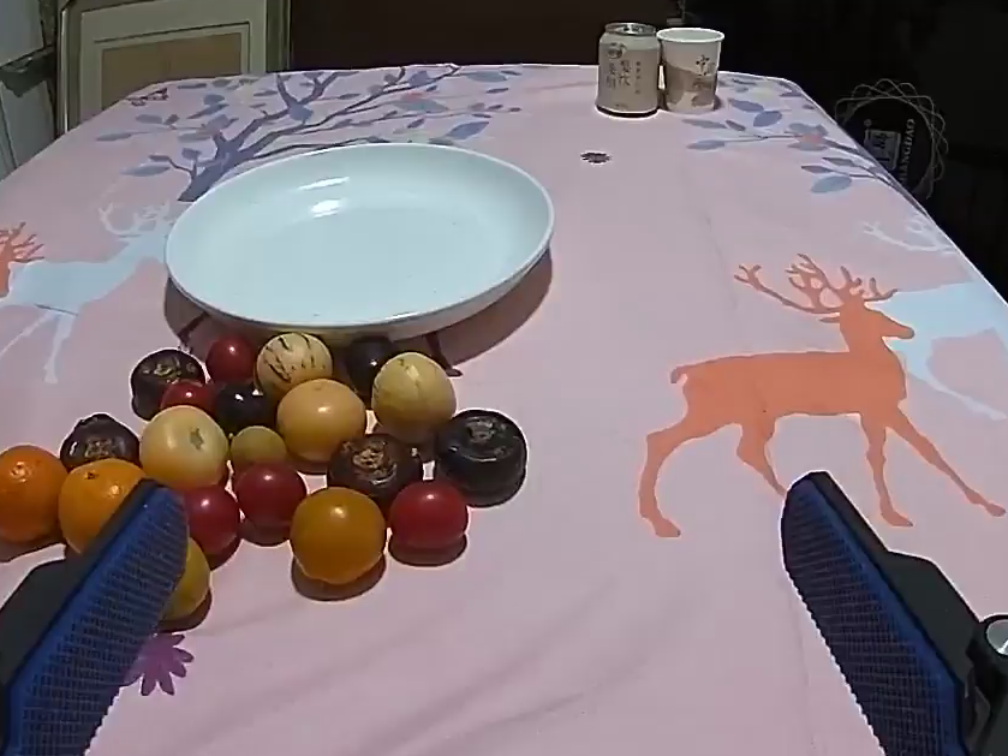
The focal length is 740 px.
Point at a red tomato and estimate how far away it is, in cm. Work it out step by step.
Position in the image: (427, 516)
Edge pixels: (388, 516), (467, 516)
Apparent size = 467 - 388 = 79 px
Real size: about 3.2 cm
Distance from the camera = focal length * real size / apparent size = 740 * 3.2 / 79 = 30.0 cm
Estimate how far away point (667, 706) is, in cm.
21.9
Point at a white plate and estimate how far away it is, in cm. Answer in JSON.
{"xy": [387, 239], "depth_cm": 51.4}
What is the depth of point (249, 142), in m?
0.710
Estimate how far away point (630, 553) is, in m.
0.285
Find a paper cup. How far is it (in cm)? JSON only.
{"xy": [695, 49], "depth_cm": 72.5}
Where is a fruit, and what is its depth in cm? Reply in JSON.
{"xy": [19, 483], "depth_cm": 26.4}
